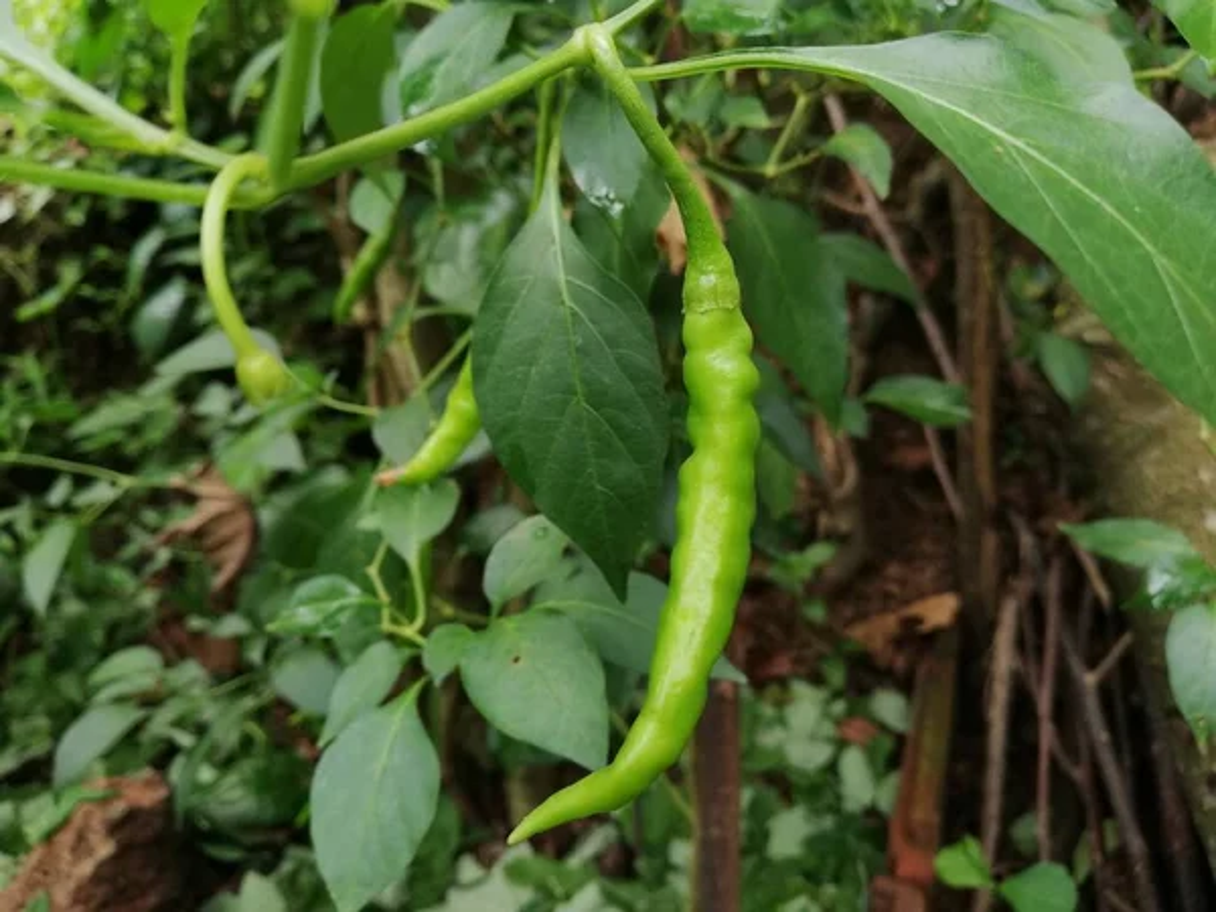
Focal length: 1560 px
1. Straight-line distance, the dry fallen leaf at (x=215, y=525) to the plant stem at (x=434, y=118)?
~35.2 cm
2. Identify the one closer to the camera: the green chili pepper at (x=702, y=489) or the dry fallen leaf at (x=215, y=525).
The green chili pepper is nearer the lens.
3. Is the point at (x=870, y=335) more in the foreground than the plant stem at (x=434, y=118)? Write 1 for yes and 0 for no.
0
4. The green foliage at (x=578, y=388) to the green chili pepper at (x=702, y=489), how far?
Just about 3.4 cm.
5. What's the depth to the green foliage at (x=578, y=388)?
Roughly 30.2 cm from the viewpoint.
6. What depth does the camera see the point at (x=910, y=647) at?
I'd say 59.5 cm.
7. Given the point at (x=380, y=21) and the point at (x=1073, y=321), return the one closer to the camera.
That would be the point at (x=380, y=21).
